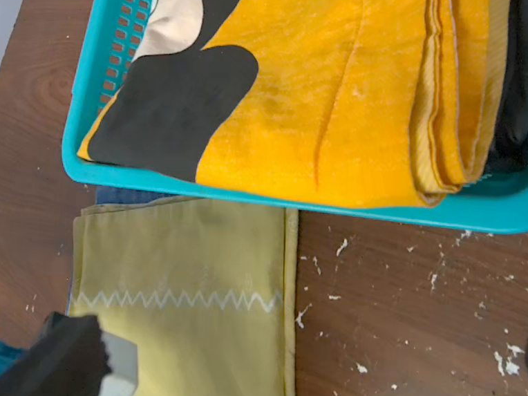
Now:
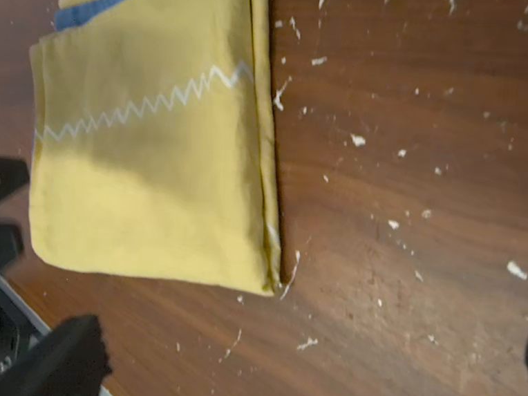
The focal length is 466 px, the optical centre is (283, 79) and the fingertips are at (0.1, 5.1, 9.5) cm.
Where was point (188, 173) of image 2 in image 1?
[219, 366]
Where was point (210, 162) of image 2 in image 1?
[241, 364]
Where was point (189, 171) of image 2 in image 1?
[219, 364]
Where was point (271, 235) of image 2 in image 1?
out of view
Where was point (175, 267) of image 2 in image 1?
out of view
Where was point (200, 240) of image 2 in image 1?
out of view
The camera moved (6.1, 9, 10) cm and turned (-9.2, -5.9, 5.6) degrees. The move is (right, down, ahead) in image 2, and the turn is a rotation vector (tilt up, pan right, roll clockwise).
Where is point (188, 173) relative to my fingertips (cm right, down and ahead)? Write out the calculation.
Match in image 1: (219, 366)
Lens distortion: small
With the camera's turn undone = (219, 366) rotated by (9.2, 5.9, -5.6) degrees = (293, 272)
Shift in x = 293 - 188 = 105 px
Pixels from centre = 293 - 283 = 10 px
Depth = (focal length * move right - pixels from centre * move ahead) / shift = (466 * 6.1 - 10 * 10) / 105 = (2842.6 - 100) / 105 = 2742.6 / 105 = 26.1 cm
Right of the camera ≈ -5.3 cm
Down from the camera ≈ 4.9 cm
From the fingertips = (right, down, depth) - fingertips = (-5.3, 4.9, 26.1) - (0.1, 5.1, 9.5) = (-5.4, -0.2, 16.6) cm
Between the fingers? no
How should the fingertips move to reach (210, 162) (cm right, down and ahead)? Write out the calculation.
Match in image 1: (241, 364)
Lens distortion: small, but non-square pixels can throw off triangulation
Estimated depth ≈ 25.9 cm
Right of the camera ≈ -4.1 cm
Down from the camera ≈ 4.3 cm
From the fingertips = (right, down, depth) - fingertips = (-4.1, 4.3, 25.9) - (0.1, 5.1, 9.5) = (-4.2, -0.8, 16.4) cm
Between the fingers? no
